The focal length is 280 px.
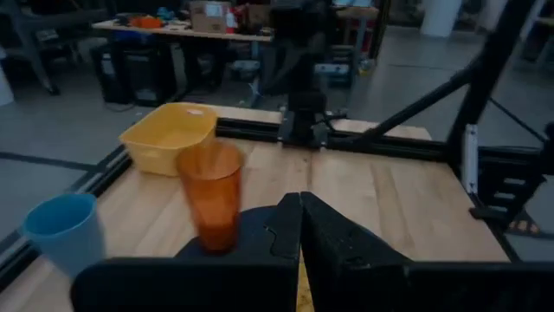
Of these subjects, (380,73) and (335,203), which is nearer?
(335,203)

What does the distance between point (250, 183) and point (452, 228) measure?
391 millimetres

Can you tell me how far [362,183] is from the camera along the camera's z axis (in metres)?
0.61

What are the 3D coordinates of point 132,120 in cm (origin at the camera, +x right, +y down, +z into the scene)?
(-142.2, -36.4, 269.9)

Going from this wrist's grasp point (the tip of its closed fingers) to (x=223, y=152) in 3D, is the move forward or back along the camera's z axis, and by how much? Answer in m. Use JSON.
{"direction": "forward", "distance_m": 0.292}

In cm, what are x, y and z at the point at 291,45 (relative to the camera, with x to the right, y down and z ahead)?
(1.7, -15.4, 38.3)

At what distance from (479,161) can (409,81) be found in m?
3.84

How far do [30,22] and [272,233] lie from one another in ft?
13.74

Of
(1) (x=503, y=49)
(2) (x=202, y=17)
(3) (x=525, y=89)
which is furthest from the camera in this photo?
(3) (x=525, y=89)

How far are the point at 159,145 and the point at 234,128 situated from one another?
19.5 centimetres

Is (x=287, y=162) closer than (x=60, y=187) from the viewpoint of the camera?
Yes

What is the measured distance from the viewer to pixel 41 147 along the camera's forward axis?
2242mm

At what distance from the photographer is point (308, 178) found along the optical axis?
611 mm

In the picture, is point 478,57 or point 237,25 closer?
point 478,57

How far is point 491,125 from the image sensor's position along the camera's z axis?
293.5cm

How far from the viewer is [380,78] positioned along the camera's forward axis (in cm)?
407.6

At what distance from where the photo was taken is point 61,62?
4.07 m

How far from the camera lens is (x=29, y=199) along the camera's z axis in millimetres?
1738

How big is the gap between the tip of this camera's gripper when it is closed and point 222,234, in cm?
32.6

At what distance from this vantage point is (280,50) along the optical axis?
382mm

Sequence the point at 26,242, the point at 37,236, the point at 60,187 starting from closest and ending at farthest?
the point at 37,236
the point at 26,242
the point at 60,187

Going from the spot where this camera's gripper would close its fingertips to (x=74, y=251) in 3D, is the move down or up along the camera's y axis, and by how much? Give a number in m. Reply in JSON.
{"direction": "down", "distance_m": 0.100}

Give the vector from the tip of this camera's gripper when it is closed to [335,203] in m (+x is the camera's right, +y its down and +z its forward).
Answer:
(0.100, 0.068, 0.438)

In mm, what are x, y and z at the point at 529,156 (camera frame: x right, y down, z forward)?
(629, -5, 697)

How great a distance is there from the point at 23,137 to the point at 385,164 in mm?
2971

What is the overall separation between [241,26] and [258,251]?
2954 mm

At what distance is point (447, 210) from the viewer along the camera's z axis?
1.797ft
